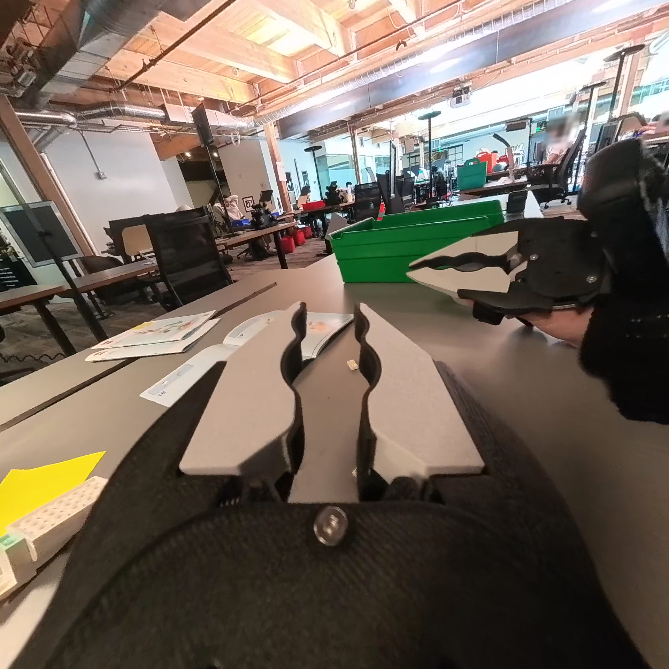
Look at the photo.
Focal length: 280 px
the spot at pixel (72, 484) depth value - 22.5cm
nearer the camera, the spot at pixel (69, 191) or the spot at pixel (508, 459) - the spot at pixel (508, 459)
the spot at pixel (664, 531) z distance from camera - 13.3cm
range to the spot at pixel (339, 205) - 435.0cm
